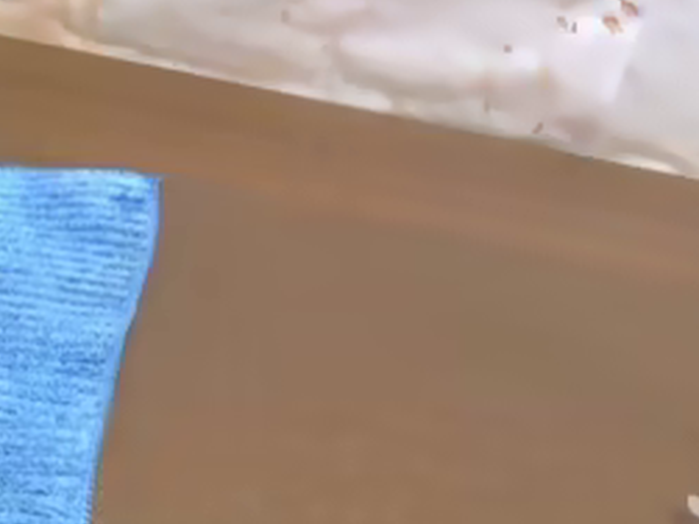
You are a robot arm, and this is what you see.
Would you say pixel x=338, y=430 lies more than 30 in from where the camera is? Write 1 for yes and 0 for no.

0

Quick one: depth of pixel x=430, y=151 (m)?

About 0.59 m from the camera.

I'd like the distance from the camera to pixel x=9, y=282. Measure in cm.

The camera is 37 cm from pixel x=9, y=282.

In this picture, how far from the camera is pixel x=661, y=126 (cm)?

Pixel x=661, y=126 sits about 66 cm away.

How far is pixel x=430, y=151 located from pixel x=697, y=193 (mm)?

approx 197 mm

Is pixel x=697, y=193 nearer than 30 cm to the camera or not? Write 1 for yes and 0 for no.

0

